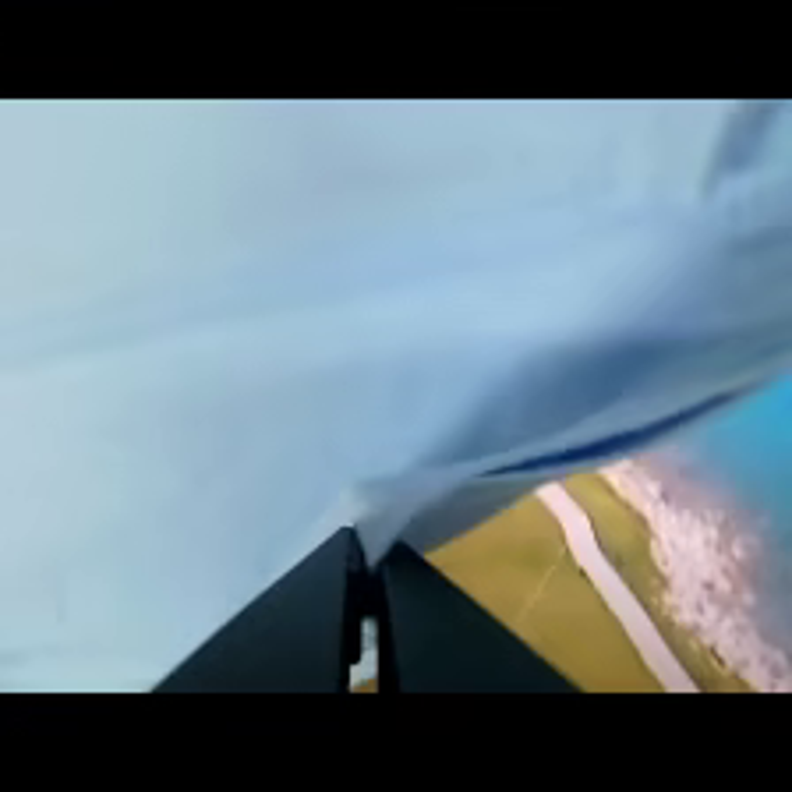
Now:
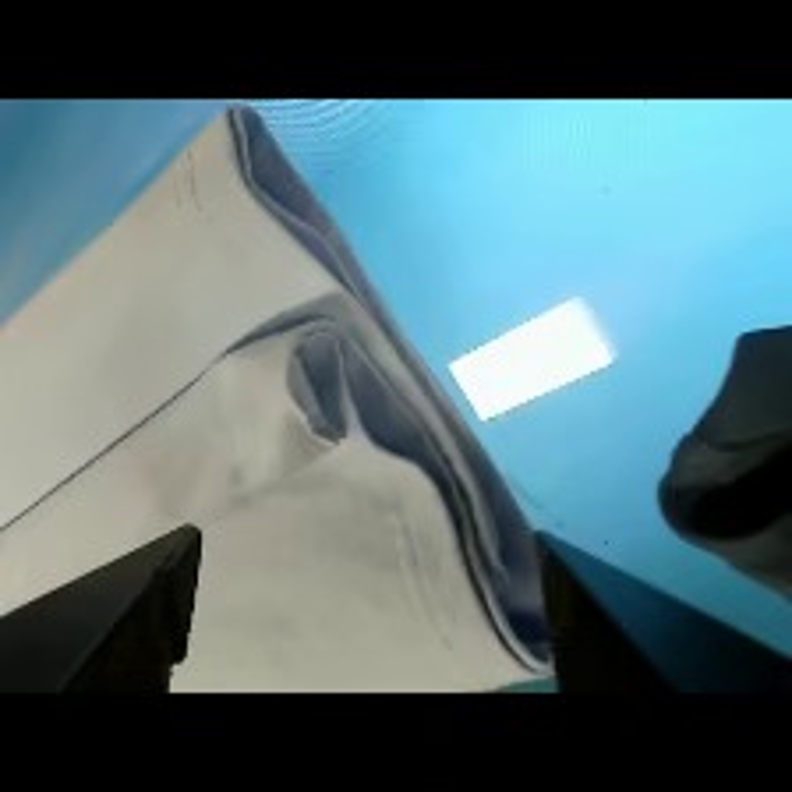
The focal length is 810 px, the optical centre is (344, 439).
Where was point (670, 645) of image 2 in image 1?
on the gripper
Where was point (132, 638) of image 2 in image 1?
on the gripper
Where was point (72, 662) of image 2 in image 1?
on the gripper
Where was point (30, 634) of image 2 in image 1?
on the gripper
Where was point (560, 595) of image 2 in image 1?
on the gripper
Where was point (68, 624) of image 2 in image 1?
on the gripper
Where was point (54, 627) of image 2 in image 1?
on the gripper
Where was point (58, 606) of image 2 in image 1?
on the gripper
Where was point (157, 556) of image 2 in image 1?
on the gripper
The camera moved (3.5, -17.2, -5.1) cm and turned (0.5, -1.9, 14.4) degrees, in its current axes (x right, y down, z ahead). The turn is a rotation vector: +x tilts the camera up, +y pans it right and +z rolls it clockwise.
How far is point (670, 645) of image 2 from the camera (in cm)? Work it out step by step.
In image 1: it moves with the camera, so can't triangulate
Depth ≈ 14.2 cm
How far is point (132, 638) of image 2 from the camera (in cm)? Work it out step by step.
In image 1: it moves with the camera, so can't triangulate
Depth ≈ 15.2 cm
